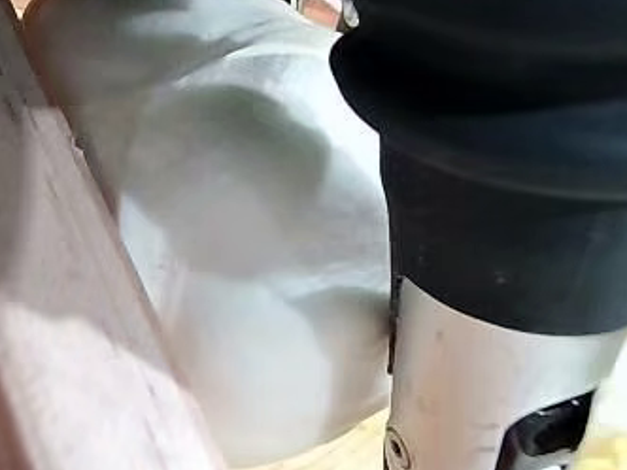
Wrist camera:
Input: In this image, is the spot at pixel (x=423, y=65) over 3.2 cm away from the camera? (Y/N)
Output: Y.
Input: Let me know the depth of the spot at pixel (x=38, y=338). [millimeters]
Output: 71 mm.
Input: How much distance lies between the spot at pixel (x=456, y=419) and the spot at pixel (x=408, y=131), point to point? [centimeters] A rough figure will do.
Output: 4 cm.
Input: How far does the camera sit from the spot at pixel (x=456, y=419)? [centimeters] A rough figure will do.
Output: 8 cm.
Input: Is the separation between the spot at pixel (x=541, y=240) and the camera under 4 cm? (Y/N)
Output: N.
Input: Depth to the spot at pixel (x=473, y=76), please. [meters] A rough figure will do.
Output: 0.06 m.
